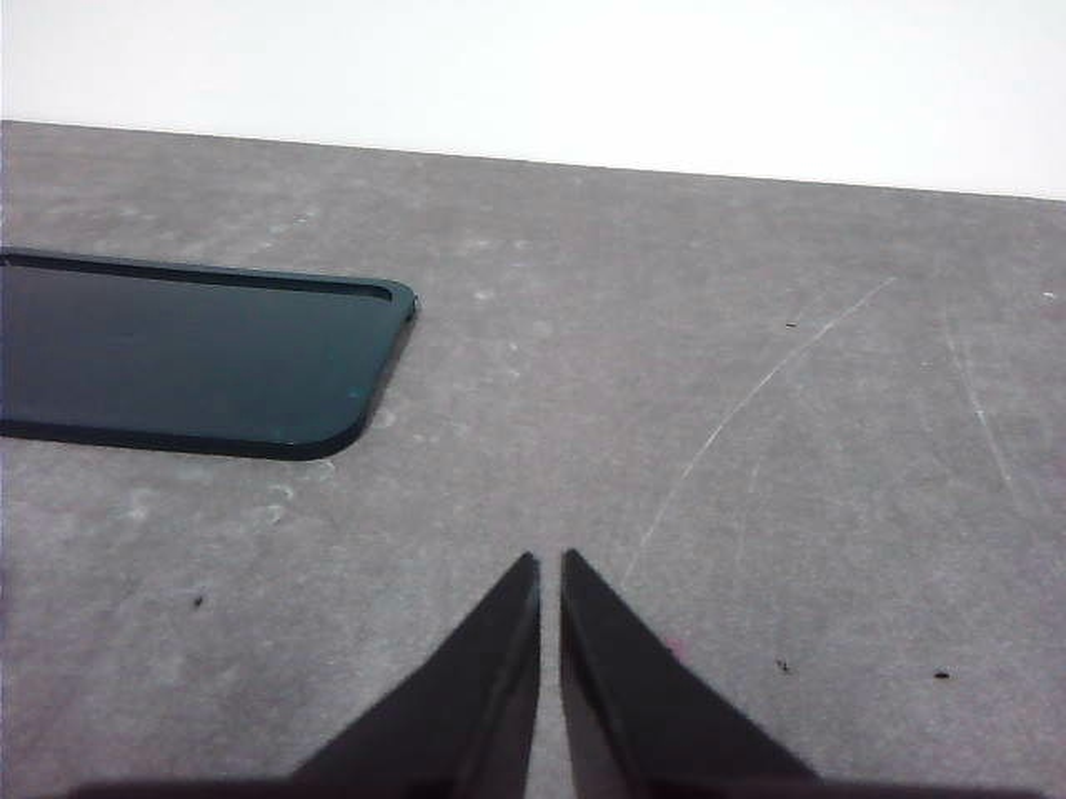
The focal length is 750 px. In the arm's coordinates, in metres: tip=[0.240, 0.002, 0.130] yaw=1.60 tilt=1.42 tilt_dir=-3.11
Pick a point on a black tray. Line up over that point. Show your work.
Black tray: pixel (127, 353)
Spot straight below the gripper: below the image
Offset right in the image ≈ -0.204 m
Offset up in the image ≈ 0.240 m
Image right, in the arm's axes = (cos(yaw), sin(yaw)) = (cos(1.60), sin(1.60)) = (-0.029, 1.000)
Image up, in the arm's axes = (-sin(yaw), cos(yaw)) = (-1.000, -0.029)
Move = offset right × image right + offset up × image up = -0.204 × (-0.029, 1.000) + 0.240 × (-1.000, -0.029) = (-0.234, -0.211) m
New position = tip + move = (0.240, 0.002) + (-0.234, -0.211) = (0.006, -0.209) m
Length of the move = √((-0.234)² + (-0.211)²) = 0.315 m
Lined up already (within 0.02 m)? 0.315 ≥ 0.02, so no
